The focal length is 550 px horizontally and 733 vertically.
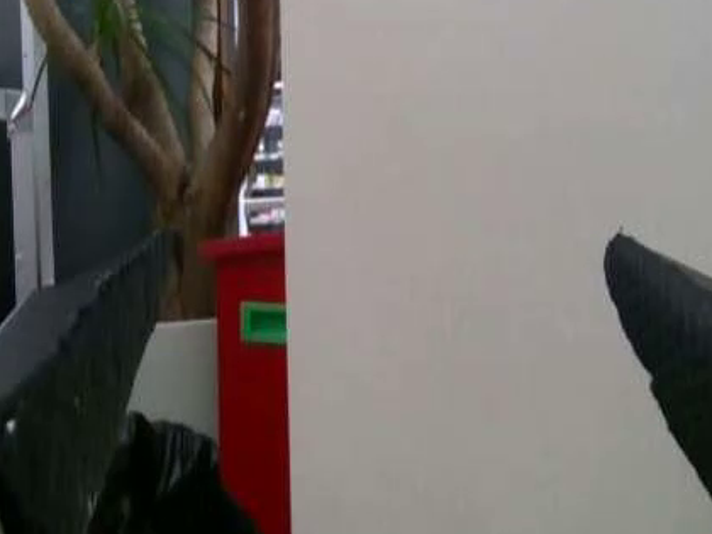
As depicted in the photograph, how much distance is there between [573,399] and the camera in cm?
45.3

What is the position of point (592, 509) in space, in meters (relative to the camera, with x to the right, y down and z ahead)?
(0.191, 0.147, 0.452)

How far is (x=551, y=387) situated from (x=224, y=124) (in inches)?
25.04

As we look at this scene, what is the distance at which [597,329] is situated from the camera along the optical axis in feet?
1.461

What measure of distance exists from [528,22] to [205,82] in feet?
2.270

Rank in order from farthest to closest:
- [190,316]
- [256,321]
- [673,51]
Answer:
[190,316] > [256,321] > [673,51]

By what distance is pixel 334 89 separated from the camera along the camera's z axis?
20.03 inches

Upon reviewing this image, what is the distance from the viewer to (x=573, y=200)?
0.447 meters

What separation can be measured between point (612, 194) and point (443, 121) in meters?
0.143

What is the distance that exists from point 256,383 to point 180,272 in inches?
12.58

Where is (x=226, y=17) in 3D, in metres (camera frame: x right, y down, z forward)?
(-0.236, -0.340, 0.989)

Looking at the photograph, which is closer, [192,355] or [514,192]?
[514,192]

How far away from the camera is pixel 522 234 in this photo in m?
0.460

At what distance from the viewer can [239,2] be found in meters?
0.832

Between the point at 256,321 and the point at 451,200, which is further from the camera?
the point at 256,321

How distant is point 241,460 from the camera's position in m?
0.716

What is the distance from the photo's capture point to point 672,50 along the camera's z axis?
1.380 ft

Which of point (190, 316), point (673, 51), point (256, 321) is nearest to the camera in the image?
point (673, 51)

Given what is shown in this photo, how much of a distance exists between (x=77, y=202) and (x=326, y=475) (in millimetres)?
767

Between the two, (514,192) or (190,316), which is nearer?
(514,192)

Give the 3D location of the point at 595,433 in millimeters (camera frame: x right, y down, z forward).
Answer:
(193, 100, 449)

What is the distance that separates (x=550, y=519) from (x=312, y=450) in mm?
213

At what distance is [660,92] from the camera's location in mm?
424
